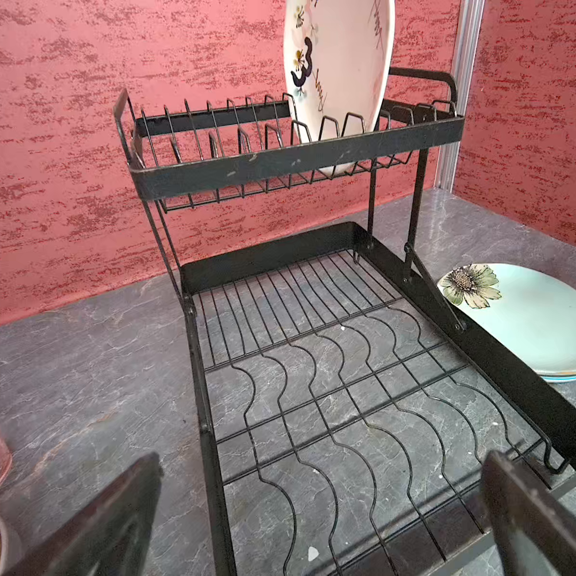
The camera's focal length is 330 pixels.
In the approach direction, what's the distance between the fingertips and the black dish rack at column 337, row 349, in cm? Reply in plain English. The forward distance from the fingertips along the gripper's axis to the black dish rack at column 337, row 349 is 25.3 cm.
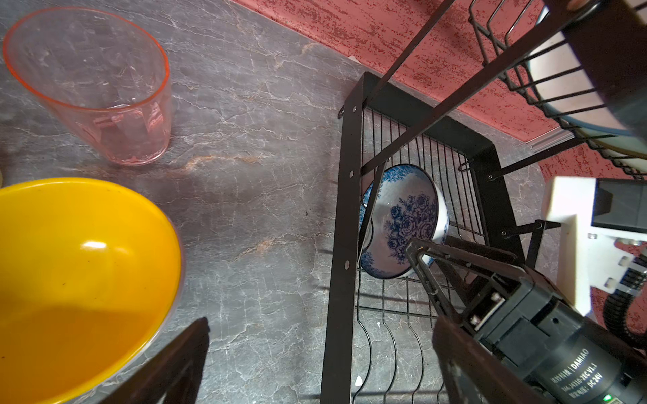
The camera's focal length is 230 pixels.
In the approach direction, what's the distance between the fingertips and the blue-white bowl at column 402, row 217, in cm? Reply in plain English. The forward distance from the fingertips along the gripper's axis to the blue-white bowl at column 402, row 217 is 16.3 cm.
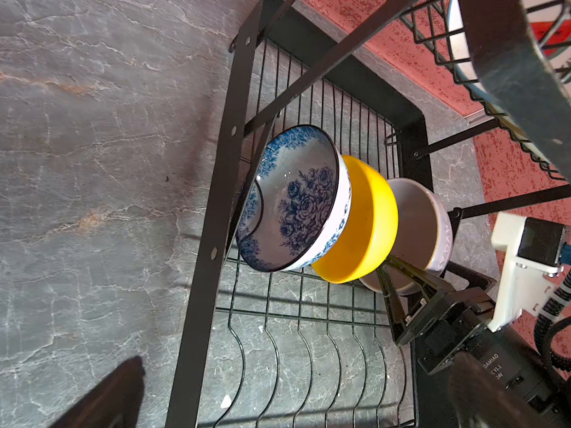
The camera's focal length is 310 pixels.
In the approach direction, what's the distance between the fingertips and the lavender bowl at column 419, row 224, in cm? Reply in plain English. The forward distance from the fingertips along the gripper's axis to the lavender bowl at column 419, row 224 is 19.9 cm.
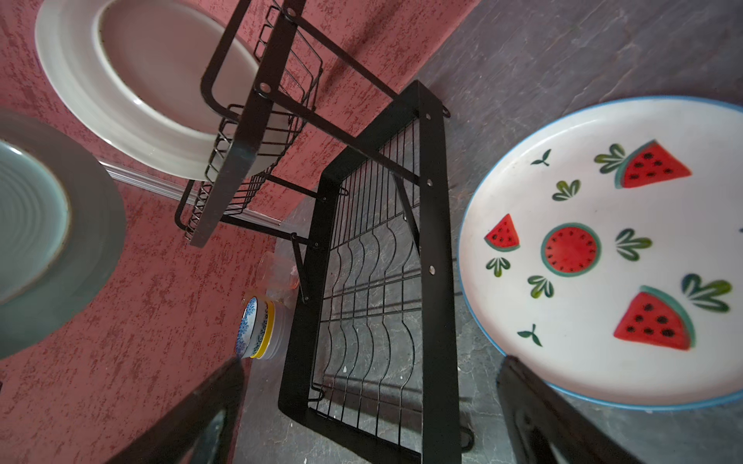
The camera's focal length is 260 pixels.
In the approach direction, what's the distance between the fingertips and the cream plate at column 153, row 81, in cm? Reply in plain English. The forward distance from the fingertips along the gripper's axis to the cream plate at column 153, row 81 is 18.5 cm.
